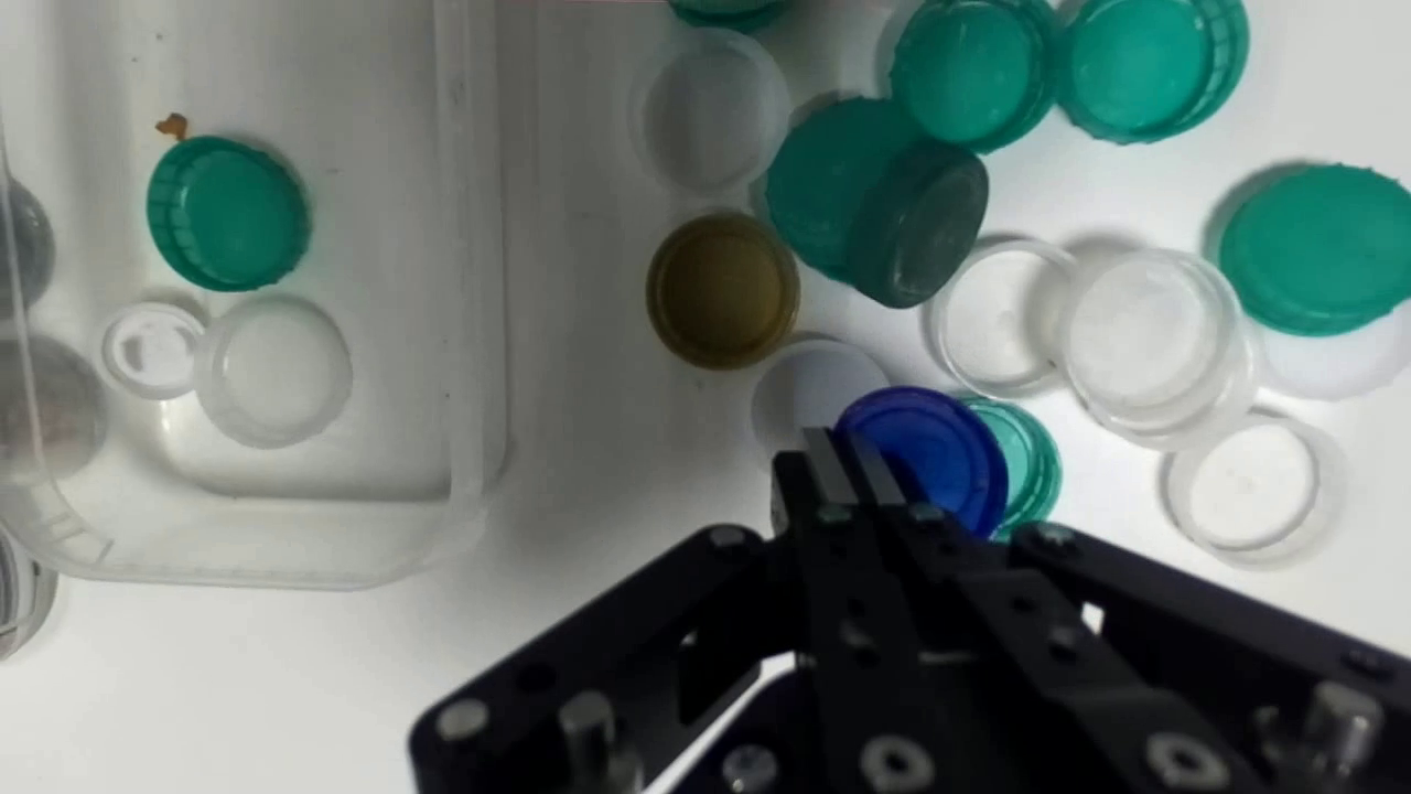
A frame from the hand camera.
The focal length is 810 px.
The distance between the lens and the green cap at pixel column 1026, row 462 is 213 millimetres.
To grasp the green lid, the gripper must open about 43 millimetres.
The camera is separated from the green lid by 216 millimetres.
The white disc appears at a camera distance of 218 millimetres.
